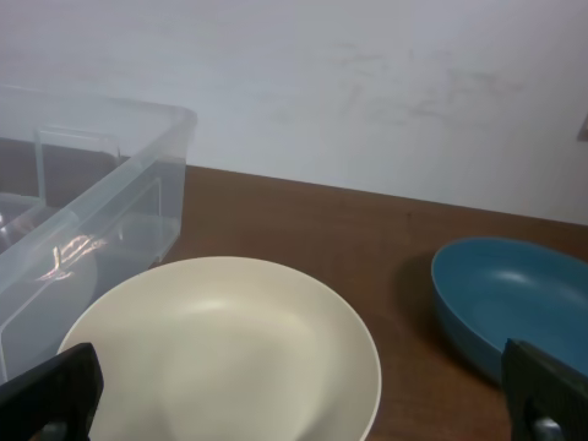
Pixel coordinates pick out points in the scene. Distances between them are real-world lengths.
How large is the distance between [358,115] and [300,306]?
0.346 metres

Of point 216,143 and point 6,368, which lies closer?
point 6,368

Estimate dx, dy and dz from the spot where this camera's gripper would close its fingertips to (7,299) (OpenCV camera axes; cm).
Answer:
(-13.7, 0.4, 9.5)

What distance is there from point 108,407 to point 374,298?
0.250 metres

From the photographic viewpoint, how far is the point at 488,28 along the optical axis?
509 mm

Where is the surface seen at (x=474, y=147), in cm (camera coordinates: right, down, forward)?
(26.4, -10.6, 58.0)

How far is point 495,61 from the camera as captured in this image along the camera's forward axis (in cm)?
52.6

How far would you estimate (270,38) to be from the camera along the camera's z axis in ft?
1.801

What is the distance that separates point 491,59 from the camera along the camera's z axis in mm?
525

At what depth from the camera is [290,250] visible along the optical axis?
455mm

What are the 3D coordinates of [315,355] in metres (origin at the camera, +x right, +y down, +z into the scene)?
(0.017, 0.106, 0.310)

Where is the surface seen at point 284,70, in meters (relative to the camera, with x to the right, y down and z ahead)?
(-0.013, -0.214, 0.565)

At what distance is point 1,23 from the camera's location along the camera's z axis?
0.577 metres

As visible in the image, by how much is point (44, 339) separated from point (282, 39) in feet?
1.537

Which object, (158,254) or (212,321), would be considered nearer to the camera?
(212,321)

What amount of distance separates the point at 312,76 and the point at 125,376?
450 millimetres

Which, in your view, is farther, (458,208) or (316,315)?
(458,208)

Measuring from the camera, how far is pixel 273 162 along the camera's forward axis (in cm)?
62.8

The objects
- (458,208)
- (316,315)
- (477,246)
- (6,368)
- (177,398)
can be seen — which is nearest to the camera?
(6,368)

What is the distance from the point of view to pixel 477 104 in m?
0.553

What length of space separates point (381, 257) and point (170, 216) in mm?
240

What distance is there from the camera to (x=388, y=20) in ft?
1.703

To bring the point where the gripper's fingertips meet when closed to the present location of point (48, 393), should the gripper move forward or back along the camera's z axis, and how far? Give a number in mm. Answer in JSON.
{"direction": "back", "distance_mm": 18}

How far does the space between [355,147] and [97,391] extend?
0.546m

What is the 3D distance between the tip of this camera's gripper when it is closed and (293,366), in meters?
0.227

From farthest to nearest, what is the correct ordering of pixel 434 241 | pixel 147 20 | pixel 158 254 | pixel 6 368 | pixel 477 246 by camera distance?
pixel 147 20 → pixel 434 241 → pixel 477 246 → pixel 158 254 → pixel 6 368

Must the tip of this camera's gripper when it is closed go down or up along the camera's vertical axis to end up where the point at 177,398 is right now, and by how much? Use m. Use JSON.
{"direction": "down", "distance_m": 0.090}
